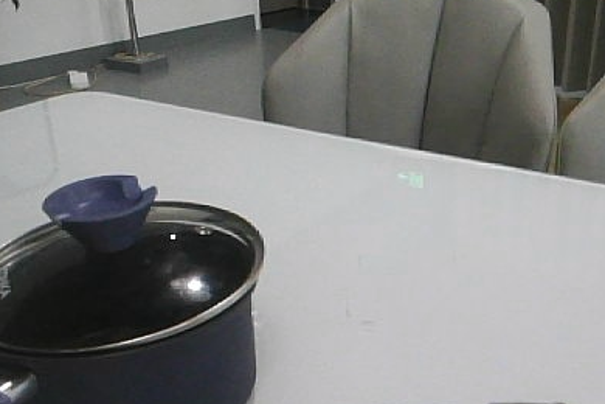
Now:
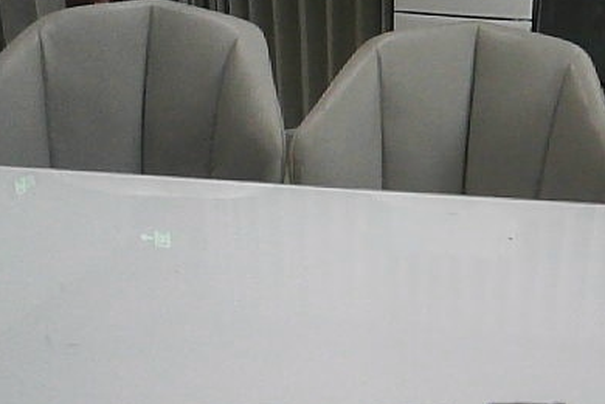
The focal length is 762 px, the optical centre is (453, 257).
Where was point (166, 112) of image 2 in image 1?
[449, 85]
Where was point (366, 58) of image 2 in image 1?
out of view
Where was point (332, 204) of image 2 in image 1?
[600, 201]
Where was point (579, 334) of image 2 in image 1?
out of view
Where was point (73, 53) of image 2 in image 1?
[376, 25]
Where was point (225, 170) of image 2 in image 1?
[495, 146]
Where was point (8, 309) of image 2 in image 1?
[317, 276]
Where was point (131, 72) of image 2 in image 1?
[422, 45]
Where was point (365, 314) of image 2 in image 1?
out of view
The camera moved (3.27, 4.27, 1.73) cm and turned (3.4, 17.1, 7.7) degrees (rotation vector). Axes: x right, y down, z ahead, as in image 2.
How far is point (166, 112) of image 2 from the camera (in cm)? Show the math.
In image 1: (449, 85)
Lens distortion: small
Corrected for the turn = (449, 85) rotated by (-3.4, -17.1, -7.7) degrees = (195, 142)
Parallax in y = 142 − 112 = 30 px
Pixels from centre = 142 − 257 = -115 px
Depth = (focal length × move down − pixels from centre × move ahead) ÷ parallax = (762 × 4.27 − (-115) × 1.73) ÷ 30 = (3253.74 − (-198.95)) ÷ 30 = 3452.69 ÷ 30 = 115.1 cm
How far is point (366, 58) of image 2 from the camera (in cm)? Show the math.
In image 1: out of view, so can't triangulate
Estimated depth ≈ 113.6 cm
